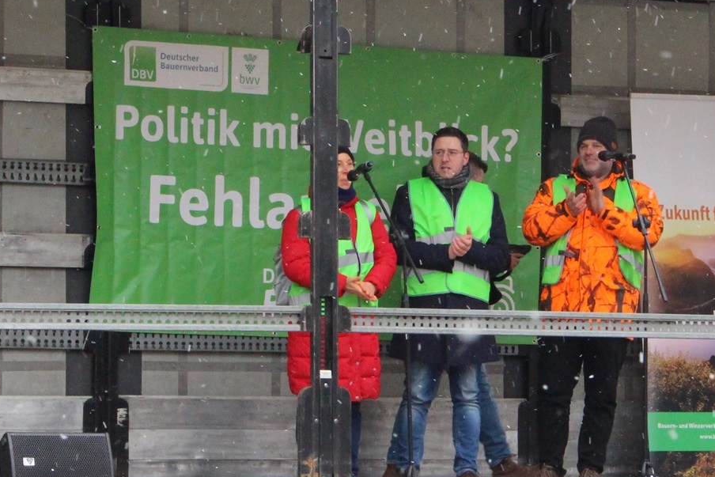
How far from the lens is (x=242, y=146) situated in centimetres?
1070

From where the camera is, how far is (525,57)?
36.7 ft

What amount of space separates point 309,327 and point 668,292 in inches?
143

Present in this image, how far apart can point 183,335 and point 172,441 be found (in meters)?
0.54

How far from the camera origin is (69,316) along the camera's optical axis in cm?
812

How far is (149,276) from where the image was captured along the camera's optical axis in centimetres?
1047

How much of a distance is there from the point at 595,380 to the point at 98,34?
3.05m

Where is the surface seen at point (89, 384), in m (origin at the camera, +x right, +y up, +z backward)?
(-1.35, -0.73, -10.42)

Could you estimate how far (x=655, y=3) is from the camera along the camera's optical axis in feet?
37.5

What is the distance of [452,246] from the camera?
391 inches

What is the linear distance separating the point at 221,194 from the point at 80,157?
74 centimetres

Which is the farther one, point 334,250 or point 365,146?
point 365,146

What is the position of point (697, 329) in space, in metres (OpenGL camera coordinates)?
(1.49, -0.40, -8.92)

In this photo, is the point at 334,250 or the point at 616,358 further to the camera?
the point at 616,358

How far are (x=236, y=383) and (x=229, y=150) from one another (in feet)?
3.95

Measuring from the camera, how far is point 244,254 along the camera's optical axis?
10.7m

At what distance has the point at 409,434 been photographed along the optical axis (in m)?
9.77

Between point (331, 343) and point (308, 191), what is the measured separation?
78.8 inches

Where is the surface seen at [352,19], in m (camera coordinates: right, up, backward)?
(-0.03, 1.17, -10.93)

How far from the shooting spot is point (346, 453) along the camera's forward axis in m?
8.27
